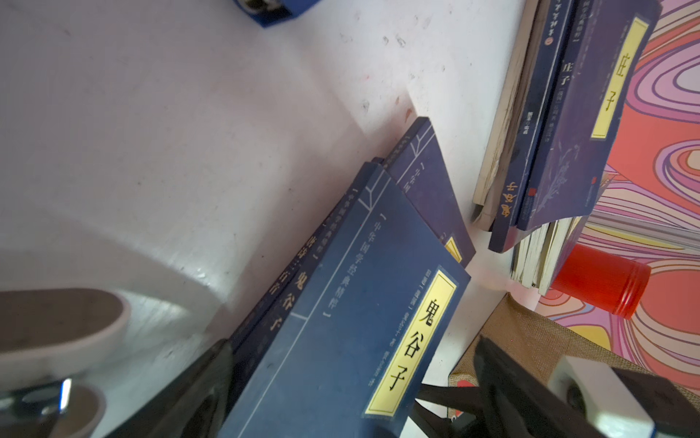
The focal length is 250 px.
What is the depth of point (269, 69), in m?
0.091
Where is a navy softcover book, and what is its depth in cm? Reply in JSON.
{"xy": [414, 163], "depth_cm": 13.2}
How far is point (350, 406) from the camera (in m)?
0.128
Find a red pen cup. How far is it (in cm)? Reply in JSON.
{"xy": [599, 277], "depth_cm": 47.1}
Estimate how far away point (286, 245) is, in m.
0.116
